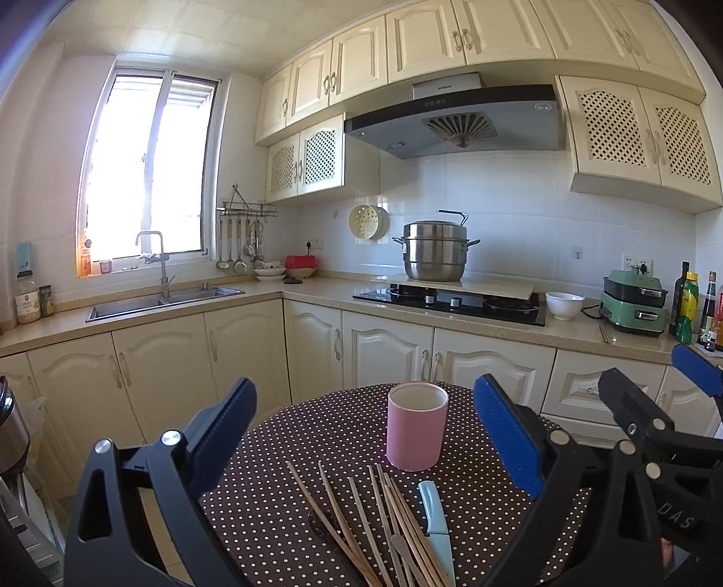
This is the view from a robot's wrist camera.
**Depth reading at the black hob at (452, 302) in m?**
0.92 m

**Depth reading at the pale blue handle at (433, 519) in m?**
0.24 m

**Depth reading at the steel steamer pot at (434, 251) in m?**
1.05 m

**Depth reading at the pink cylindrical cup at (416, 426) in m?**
0.31 m

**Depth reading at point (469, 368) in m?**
0.81 m

